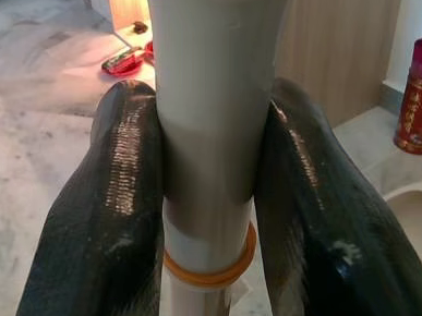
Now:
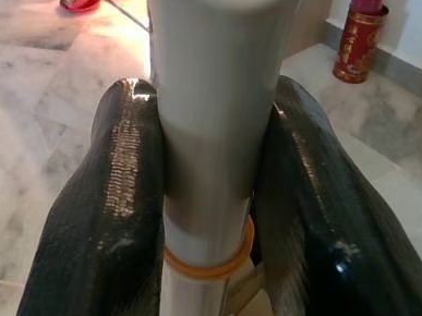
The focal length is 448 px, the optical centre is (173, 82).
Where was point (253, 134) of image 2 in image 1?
on the gripper
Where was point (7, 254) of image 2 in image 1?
out of view
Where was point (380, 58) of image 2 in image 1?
out of view
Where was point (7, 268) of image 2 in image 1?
out of view
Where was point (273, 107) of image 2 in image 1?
on the gripper
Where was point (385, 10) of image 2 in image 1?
out of view
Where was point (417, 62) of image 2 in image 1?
out of view
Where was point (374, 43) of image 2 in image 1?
out of view
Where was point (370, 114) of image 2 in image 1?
out of view
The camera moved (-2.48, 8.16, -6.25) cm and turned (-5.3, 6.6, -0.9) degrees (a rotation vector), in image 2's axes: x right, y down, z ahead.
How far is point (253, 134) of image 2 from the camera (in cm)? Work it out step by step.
In image 1: it moves with the camera, so can't triangulate
Depth ≈ 7.5 cm
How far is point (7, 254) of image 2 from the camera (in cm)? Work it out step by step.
In image 1: out of view, so can't triangulate
Depth ≈ 87.6 cm
